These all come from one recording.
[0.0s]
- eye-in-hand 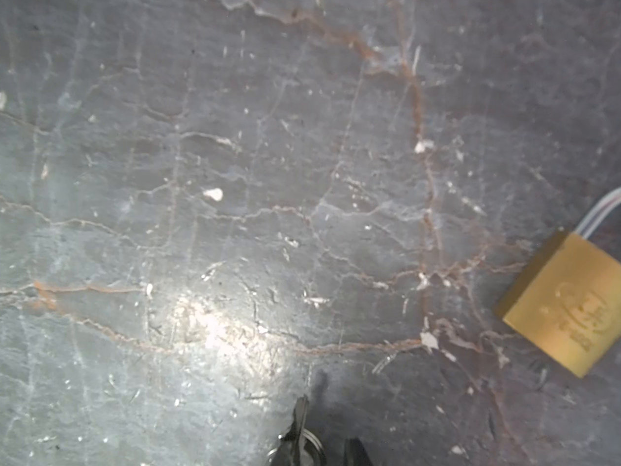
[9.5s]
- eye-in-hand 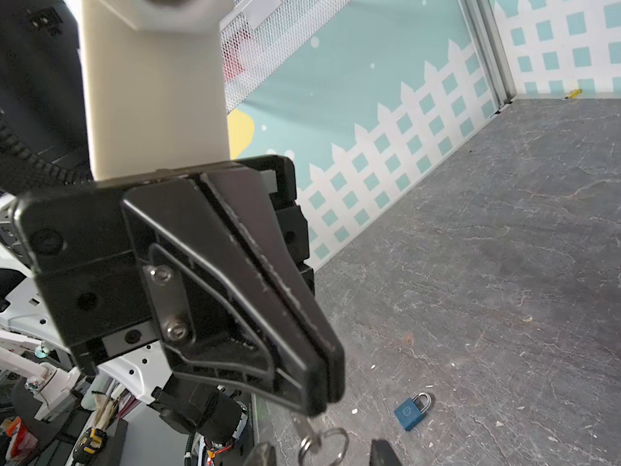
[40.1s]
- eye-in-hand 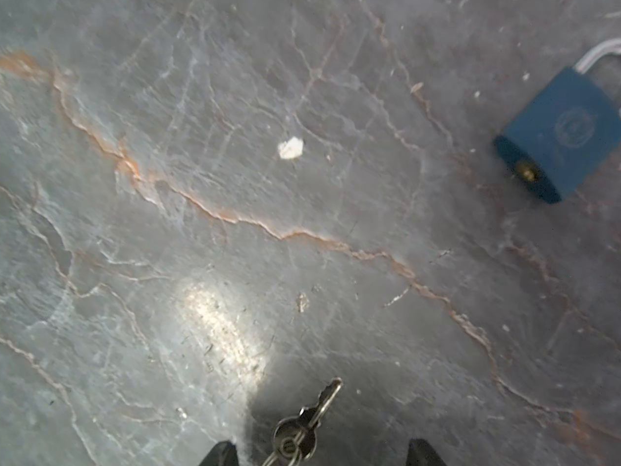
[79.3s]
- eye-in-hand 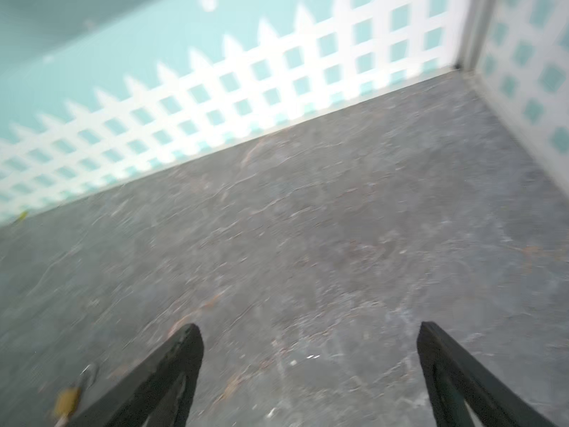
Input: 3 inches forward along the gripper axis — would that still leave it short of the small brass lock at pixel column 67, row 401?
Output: yes
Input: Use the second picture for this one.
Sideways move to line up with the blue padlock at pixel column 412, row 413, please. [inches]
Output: 4.0 inches right
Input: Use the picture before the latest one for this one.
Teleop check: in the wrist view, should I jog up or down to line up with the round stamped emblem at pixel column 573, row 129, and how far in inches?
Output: 3.2 inches up
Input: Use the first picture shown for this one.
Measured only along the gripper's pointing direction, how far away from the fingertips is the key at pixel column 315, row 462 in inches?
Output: approx. 0.2 inches
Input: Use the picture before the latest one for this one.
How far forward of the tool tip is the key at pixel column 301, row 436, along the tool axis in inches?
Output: approx. 0.5 inches
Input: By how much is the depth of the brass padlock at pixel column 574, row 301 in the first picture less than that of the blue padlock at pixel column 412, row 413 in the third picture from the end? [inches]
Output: 11.1 inches
